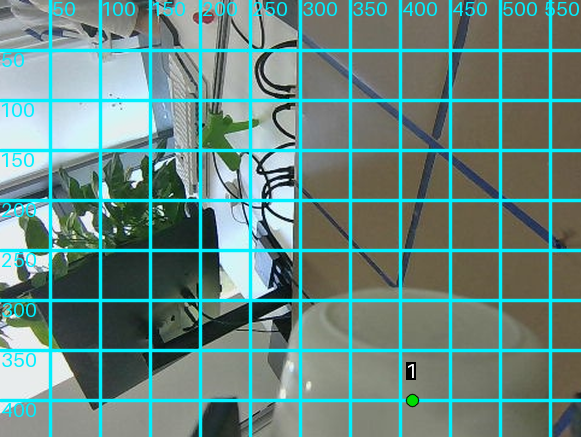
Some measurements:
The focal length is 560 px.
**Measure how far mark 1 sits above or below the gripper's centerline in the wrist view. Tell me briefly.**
About 0.7 inches up.

